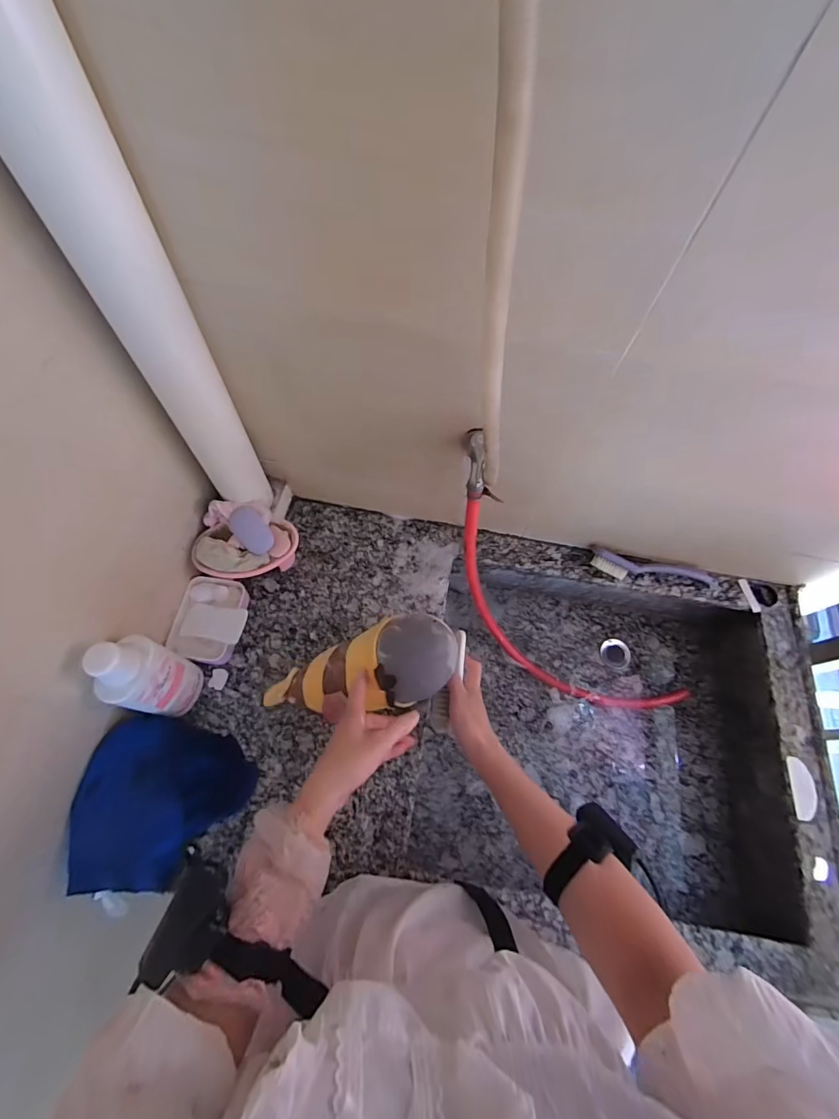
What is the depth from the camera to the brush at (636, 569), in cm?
79.6
